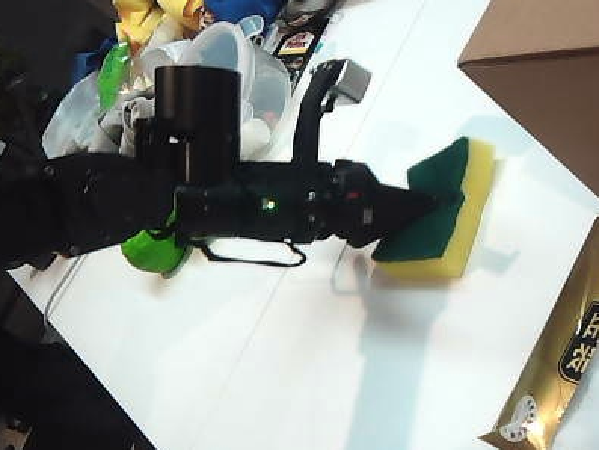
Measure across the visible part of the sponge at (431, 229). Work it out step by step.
Real size ≈ 11.2 cm
Endpoints: (410, 280), (471, 139)
Size in pixels = √((471 - 410)² + (280 - 139)²) = 154 px
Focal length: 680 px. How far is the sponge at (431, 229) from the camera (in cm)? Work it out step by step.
Distance = focal length · real size / size in pixels = 680 · 11.2 / 154 = 49.5 cm
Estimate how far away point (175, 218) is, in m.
0.472
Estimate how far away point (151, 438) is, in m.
0.758
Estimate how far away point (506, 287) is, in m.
0.458
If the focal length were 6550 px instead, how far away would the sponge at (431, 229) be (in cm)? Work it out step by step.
Distance = focal length · real size / size in pixels = 6550 · 11.2 / 154 = 476.4 cm
